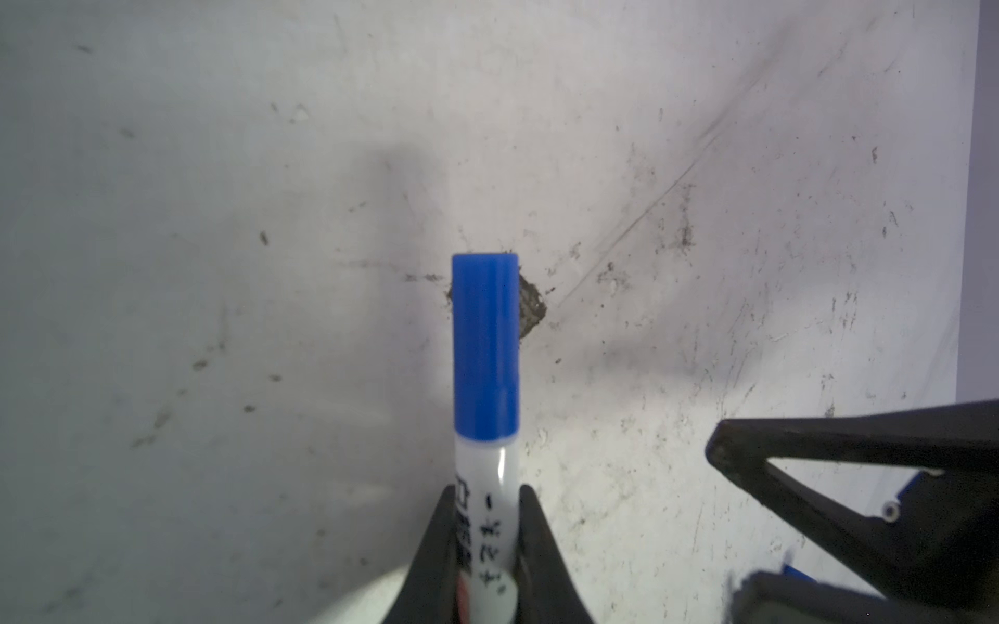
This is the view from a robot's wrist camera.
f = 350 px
(1) alignment move for the slim white marker pen, in millimeters?
Solution: 1 mm right, 36 mm up.
(2) Aligning with the blue cap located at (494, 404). Lateral correction? Vertical correction, in millimeters?
Solution: 1 mm right, 42 mm up.
